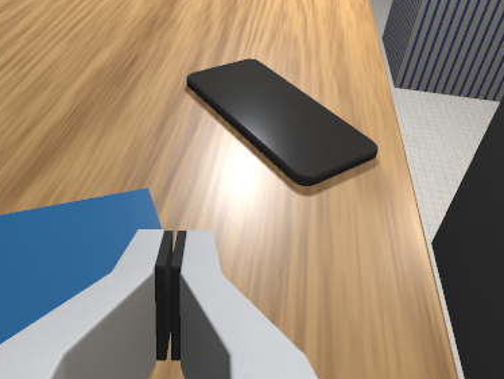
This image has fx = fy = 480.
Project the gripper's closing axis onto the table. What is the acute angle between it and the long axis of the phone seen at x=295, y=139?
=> 57°
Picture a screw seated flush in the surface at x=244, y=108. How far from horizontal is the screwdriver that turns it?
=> 90°
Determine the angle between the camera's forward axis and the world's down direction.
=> 48°
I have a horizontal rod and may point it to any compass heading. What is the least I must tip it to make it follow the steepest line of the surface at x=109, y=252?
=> 0°
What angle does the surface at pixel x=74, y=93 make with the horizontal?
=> 0°
